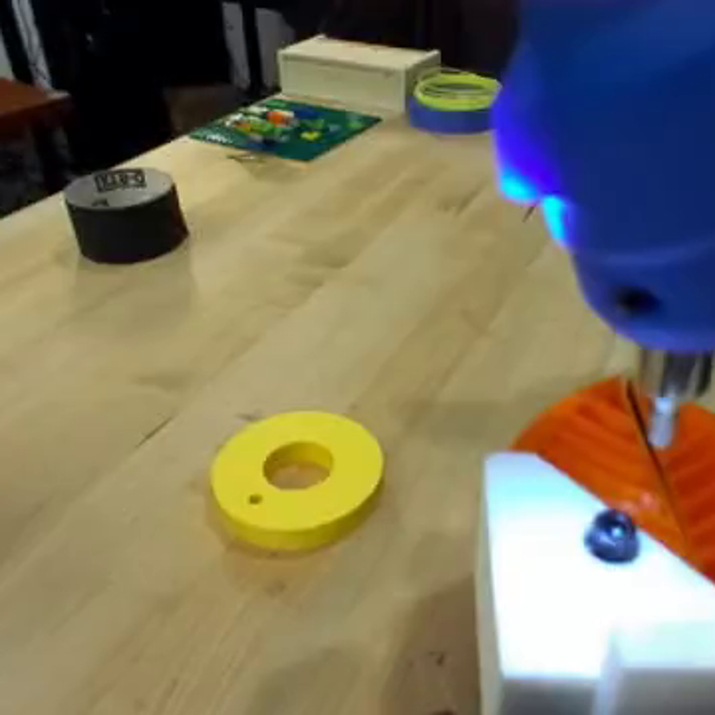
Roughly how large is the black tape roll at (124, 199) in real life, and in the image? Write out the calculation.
True size ≈ 8.3 cm
Edge pixels: (73, 229), (176, 201)
Size in the image = √((176 - 73)² + (229 - 201)²) = 107 px
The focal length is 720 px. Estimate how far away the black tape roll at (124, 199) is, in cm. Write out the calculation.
Distance = focal length × true size / size in the image = 720 × 8.3 / 107 = 55.9 cm
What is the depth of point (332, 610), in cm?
33.1
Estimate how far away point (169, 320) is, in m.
0.525
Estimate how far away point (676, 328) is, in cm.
9.2
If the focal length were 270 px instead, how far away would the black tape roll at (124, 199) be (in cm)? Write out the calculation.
Distance = focal length × true size / size in the image = 270 × 8.3 / 107 = 20.9 cm
